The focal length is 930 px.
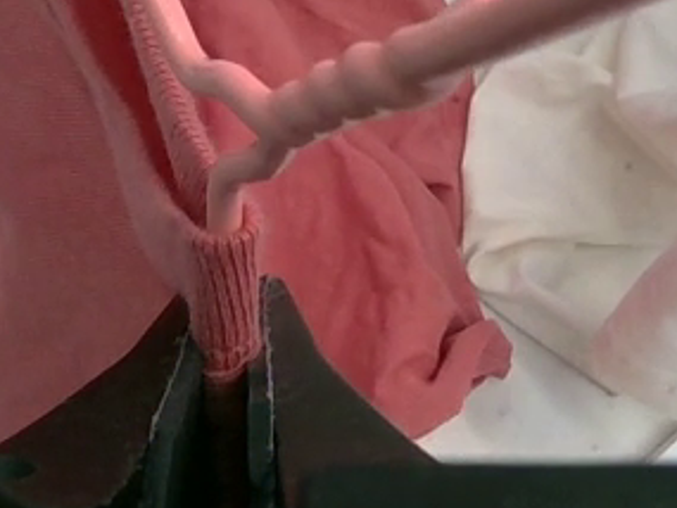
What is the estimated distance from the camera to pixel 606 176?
1.618 feet

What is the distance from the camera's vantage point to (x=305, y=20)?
0.481 m

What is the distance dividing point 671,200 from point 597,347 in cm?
17.4

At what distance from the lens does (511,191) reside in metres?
0.469

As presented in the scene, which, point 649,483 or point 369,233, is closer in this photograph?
point 649,483

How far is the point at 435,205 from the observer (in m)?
0.445

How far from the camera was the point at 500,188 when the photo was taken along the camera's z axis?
0.468 metres

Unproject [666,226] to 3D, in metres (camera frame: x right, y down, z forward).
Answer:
(0.170, -0.015, 0.496)

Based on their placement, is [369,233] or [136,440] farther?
[369,233]

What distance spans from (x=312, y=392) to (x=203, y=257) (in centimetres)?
2.1

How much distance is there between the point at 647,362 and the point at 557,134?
0.190 metres

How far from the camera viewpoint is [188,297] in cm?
11.5

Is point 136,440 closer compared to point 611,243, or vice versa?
point 136,440

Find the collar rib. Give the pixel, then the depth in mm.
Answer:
(229,286), 110 mm

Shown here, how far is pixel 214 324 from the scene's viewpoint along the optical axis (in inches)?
4.51

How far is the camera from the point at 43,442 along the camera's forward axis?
0.266ft

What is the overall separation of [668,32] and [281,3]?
0.213 metres

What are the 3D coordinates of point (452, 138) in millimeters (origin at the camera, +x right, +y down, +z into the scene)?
(58, -59, 479)
